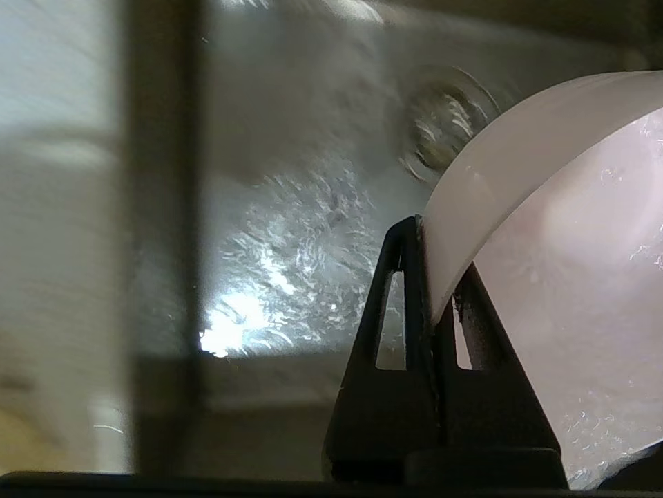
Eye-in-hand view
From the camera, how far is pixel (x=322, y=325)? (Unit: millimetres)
About 445 mm
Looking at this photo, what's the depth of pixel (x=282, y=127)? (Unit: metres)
About 0.429 m
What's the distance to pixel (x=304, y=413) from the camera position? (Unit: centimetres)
About 42.3 cm
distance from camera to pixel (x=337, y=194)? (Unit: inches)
About 17.4 in
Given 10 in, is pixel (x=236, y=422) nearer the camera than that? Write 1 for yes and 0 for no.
0
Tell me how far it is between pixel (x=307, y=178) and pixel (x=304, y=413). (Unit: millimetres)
About 223 mm
